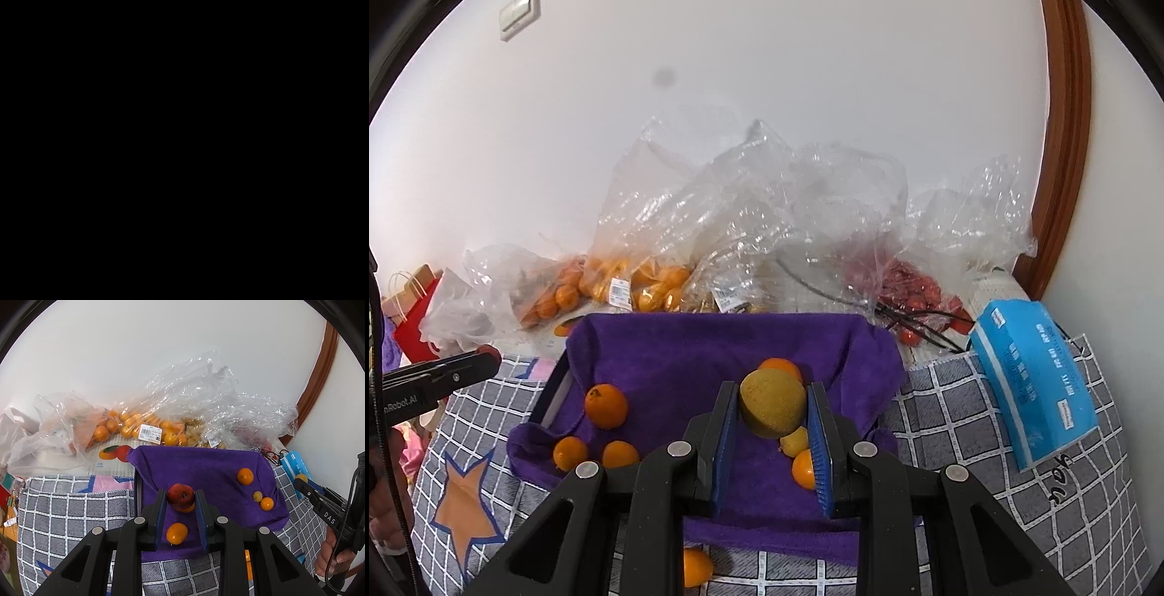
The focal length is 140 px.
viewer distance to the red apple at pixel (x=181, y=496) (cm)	11.0
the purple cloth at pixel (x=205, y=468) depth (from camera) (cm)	31.5
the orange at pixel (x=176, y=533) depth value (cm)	18.7
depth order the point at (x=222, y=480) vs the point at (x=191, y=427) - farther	point at (x=191, y=427)
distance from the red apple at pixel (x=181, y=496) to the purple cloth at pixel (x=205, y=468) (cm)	21.3
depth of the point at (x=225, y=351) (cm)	27.9
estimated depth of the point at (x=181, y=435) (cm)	33.8
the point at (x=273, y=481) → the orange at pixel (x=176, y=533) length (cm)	27.4
